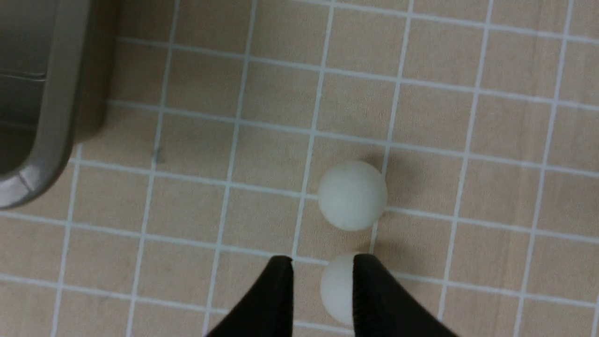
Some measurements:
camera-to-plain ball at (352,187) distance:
23 centimetres
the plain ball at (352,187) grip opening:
4 centimetres
